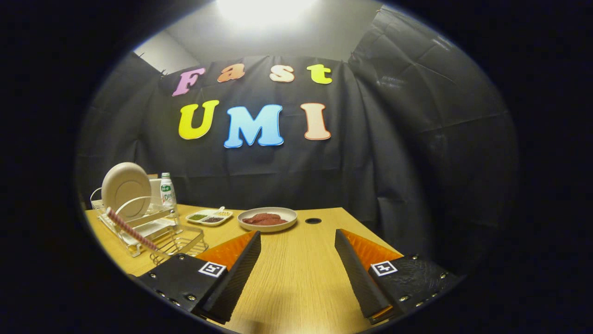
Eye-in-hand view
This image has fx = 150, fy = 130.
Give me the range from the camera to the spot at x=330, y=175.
33.9 inches.
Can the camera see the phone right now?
No.
